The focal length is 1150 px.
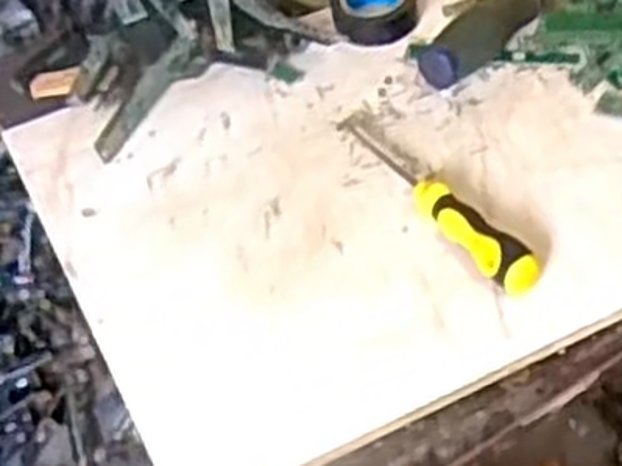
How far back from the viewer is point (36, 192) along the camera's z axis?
2.023ft

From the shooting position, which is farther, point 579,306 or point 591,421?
point 591,421

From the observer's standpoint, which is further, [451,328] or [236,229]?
[236,229]

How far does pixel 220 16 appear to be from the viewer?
67.2 centimetres

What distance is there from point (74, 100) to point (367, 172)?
0.179m

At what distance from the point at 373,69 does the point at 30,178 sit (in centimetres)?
19.6

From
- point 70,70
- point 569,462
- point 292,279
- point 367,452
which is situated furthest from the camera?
point 569,462

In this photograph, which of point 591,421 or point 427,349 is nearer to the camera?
point 427,349

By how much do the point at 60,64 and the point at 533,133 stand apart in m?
0.285

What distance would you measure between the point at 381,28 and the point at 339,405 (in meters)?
0.256

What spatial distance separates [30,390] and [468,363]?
64.5 cm

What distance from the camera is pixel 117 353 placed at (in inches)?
20.98

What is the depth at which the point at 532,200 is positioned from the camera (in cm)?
56.7

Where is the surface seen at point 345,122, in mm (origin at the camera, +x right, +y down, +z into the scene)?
(19, -60, 625)

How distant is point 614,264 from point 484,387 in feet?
0.288

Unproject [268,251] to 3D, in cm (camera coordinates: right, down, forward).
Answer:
(-2.1, 0.9, 57.0)

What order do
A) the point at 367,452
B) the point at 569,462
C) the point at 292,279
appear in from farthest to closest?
the point at 569,462 → the point at 292,279 → the point at 367,452

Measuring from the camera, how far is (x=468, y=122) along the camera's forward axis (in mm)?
614

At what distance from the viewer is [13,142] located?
2.129ft

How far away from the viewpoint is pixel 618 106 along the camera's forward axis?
1.986ft

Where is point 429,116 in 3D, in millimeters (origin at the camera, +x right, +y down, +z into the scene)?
(64, -63, 622)

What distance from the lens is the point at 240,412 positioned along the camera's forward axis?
1.656ft

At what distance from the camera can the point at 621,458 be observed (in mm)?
936
